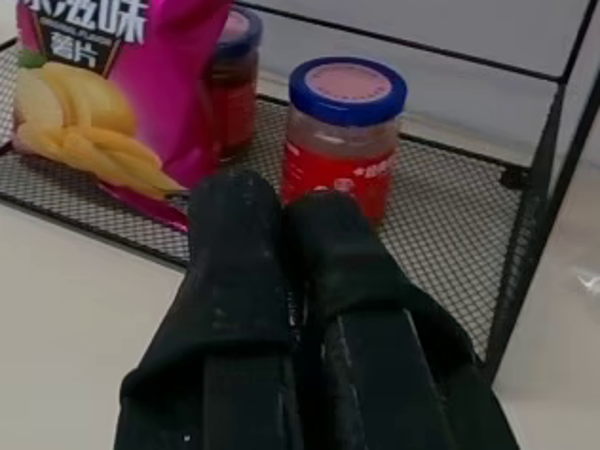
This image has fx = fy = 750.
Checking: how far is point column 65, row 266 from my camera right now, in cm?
35.8 centimeters
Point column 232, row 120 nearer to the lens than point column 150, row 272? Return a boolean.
false
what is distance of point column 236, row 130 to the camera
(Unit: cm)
43.0 centimeters
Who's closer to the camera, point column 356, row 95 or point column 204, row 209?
point column 204, row 209
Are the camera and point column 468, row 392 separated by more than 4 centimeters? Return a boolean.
true
